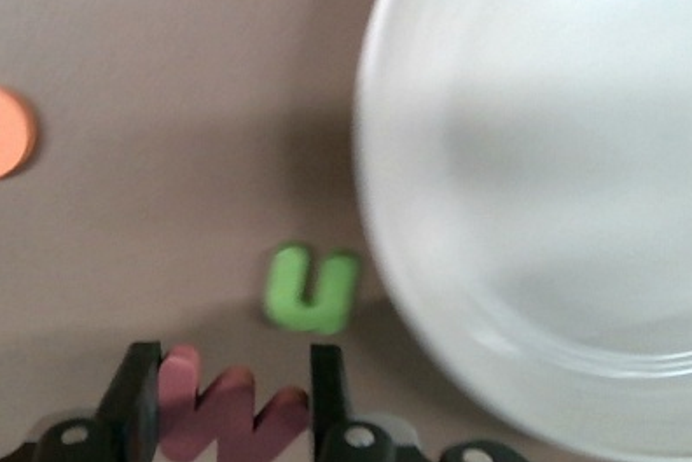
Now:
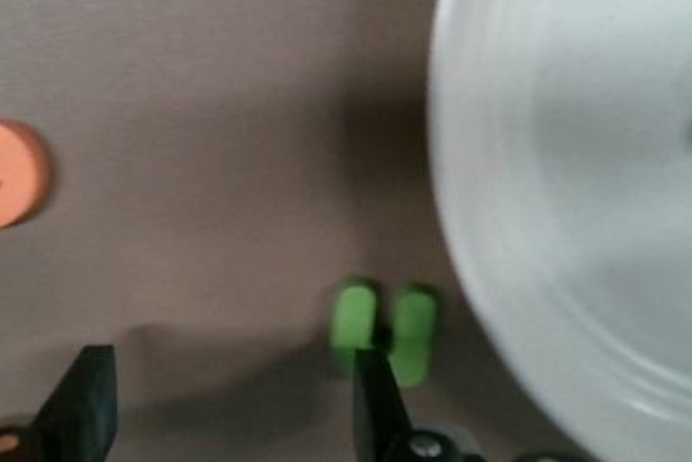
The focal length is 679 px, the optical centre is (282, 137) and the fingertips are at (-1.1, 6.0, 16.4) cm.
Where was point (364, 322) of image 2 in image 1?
[295, 281]
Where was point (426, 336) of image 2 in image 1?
[347, 294]
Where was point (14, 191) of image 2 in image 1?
[7, 149]
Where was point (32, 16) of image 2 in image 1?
[32, 0]
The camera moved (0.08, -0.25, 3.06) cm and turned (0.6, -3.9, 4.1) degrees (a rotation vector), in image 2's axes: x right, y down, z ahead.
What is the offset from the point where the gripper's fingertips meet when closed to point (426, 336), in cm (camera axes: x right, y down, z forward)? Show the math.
In image 1: (347, 294)
Lens distortion: small
Without the rotation = (347, 294) rotated by (-0.6, 3.9, -4.1) degrees = (406, 296)
Shift in y = 296 − 336 = -40 px
Pixels from centre = 296 − 137 = 159 px
Depth = (focal length × move down − pixels from centre × move ahead) ÷ shift = (679 × (-0.25) − 159 × 3.06) ÷ (-40) = (-169.75 − 486.54) ÷ (-40) = -656.29 ÷ (-40) = 16.4 cm
Right of the camera = (x − centre x) × depth ÷ focal length = (426 − 282) × 16.4 ÷ 679 = 3.5 cm
Down from the camera = (y − centre y) × depth ÷ focal length = (336 − 137) × 16.4 ÷ 679 = 4.8 cm
From the fingertips = (right, down, depth) − fingertips = (3.5, 4.8, 16.4) − (-1.1, 6.0, 16.4) = (4.6, -1.2, 0.0) cm
Would the fingertips close on that exact spot? maybe
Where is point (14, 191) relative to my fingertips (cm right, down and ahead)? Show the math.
In image 1: (7, 149)
Lens distortion: small
Without the rotation = (7, 149) rotated by (-0.6, 3.9, -4.1) degrees = (61, 173)
Shift in x = 61 − 14 = 47 px
Pixels from centre = 61 − 282 = -221 px
Depth = (focal length × move right − pixels from centre × move ahead) ÷ shift = (679 × 0.08 − (-221) × 3.06) ÷ 47 = (54.32 − (-676.26)) ÷ 47 = 730.58 ÷ 47 = 15.5 cm
Right of the camera = (x − centre x) × depth ÷ focal length = (14 − 282) × 15.5 ÷ 679 = -6.1 cm
Down from the camera = (y − centre y) × depth ÷ focal length = (191 − 137) × 15.5 ÷ 679 = 1.2 cm
From the fingertips = (right, down, depth) − fingertips = (-6.1, 1.2, 15.5) − (-1.1, 6.0, 16.4) = (-5.0, -4.8, -0.9) cm
Would the fingertips close on that exact spot? no
